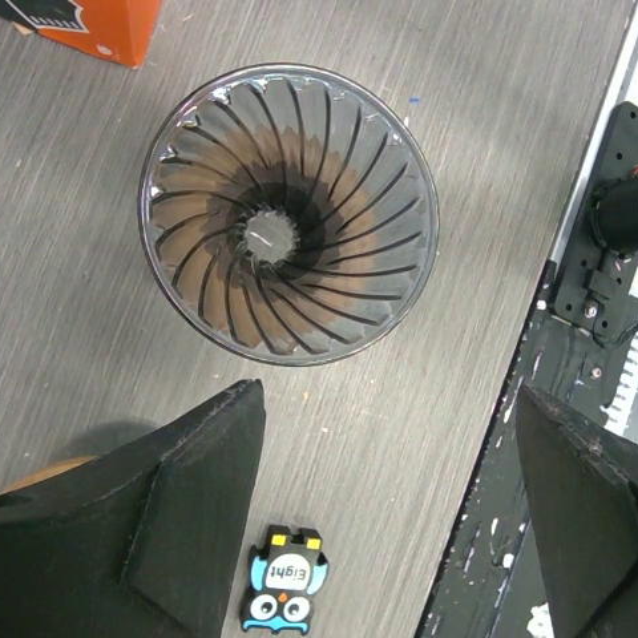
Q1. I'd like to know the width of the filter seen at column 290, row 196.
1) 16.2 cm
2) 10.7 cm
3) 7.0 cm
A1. 2

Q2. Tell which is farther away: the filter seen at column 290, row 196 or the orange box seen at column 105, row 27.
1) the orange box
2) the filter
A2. 1

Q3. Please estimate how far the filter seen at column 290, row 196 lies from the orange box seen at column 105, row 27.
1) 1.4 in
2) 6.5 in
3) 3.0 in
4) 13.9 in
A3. 2

